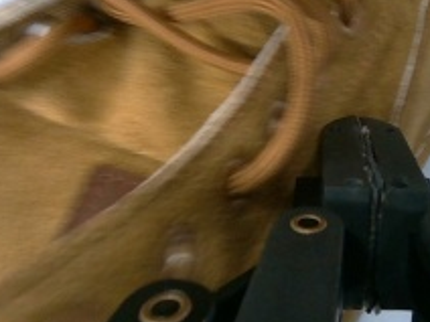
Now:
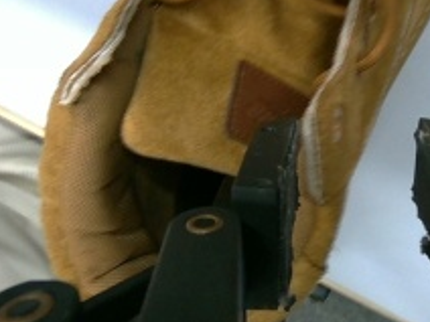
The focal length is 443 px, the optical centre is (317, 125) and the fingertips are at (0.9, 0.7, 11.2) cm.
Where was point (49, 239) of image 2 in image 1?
out of view
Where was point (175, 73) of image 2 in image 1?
out of view
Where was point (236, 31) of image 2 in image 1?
[109, 116]
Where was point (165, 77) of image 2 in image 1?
out of view
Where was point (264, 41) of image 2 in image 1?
[153, 130]
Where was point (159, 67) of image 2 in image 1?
out of view
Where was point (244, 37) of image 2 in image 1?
[119, 125]
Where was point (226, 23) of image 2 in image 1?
[97, 104]
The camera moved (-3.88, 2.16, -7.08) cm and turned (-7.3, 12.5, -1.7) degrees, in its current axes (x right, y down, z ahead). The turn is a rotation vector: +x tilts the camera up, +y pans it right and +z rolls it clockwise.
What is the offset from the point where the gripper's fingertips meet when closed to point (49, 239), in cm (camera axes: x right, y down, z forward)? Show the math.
In image 1: out of view, so can't triangulate
Depth ≈ 12.8 cm
Right of the camera = (x - centre x) × depth / focal length = (49 - 317) × 12.8 / 443 = -7.7 cm
Down from the camera = (y - centre y) × depth / focal length = (239 - 125) × 12.8 / 443 = 3.3 cm
From the fingertips = (right, down, depth) - fingertips = (-7.7, 3.3, 12.8) - (0.9, 0.7, 11.2) = (-8.6, 2.6, 1.6) cm
Between the fingers? no
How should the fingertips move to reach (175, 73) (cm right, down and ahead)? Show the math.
In image 1: out of view, so can't triangulate
Depth ≈ 13.8 cm
Right of the camera = (x - centre x) × depth / focal length = (175 - 317) × 13.8 / 443 = -4.4 cm
Down from the camera = (y - centre y) × depth / focal length = (73 - 125) × 13.8 / 443 = -1.6 cm
From the fingertips = (right, down, depth) - fingertips = (-4.4, -1.6, 13.8) - (0.9, 0.7, 11.2) = (-5.3, -2.3, 2.6) cm
Between the fingers? no
